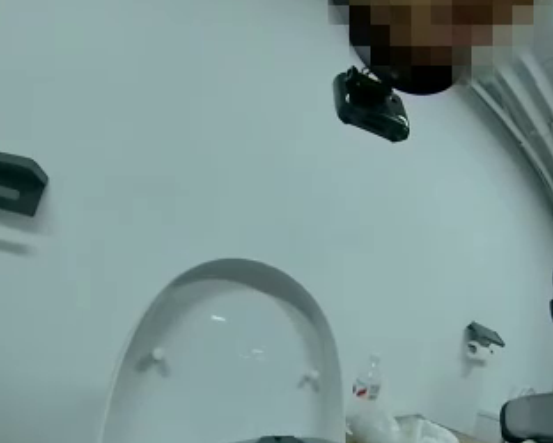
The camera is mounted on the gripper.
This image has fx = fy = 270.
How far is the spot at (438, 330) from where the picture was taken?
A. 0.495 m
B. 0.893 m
B
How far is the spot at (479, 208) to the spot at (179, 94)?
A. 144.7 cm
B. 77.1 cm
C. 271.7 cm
A
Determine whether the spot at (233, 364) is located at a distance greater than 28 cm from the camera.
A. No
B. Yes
B
